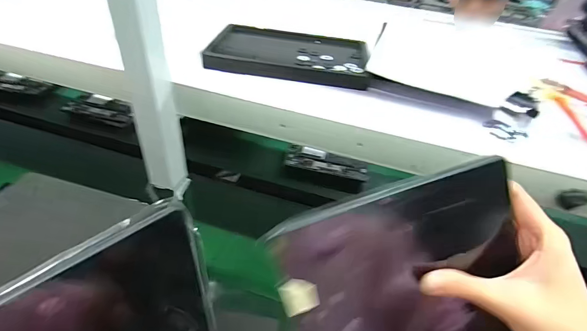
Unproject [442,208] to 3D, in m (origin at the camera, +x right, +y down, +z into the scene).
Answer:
(0.213, 0.062, 0.475)

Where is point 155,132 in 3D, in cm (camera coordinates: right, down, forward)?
(-18.8, -4.5, 45.4)

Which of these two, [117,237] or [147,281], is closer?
[117,237]

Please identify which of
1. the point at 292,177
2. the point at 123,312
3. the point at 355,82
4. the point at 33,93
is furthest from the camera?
the point at 33,93

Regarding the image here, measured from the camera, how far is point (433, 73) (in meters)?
0.485

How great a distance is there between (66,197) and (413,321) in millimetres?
583

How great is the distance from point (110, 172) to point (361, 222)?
1.409m

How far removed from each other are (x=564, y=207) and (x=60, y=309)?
68.9cm

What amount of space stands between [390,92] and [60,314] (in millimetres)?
595

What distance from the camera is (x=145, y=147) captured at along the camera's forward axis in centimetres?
47.1

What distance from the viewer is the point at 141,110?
1.416 ft

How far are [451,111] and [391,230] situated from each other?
192mm

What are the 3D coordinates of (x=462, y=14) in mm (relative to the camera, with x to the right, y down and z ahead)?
(672, -597, 1320)

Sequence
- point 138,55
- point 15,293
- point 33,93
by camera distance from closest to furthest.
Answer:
point 15,293 → point 138,55 → point 33,93

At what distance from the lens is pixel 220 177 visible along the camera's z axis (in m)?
0.980

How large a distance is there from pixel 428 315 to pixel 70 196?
1.943ft

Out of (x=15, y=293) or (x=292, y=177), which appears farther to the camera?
(x=292, y=177)

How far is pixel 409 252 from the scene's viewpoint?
19.40 inches

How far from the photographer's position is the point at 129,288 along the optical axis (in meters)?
0.587

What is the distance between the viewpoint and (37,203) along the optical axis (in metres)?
0.542

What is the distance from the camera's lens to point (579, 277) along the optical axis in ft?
0.719

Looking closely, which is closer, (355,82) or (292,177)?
(355,82)

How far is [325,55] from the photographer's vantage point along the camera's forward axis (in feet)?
1.760
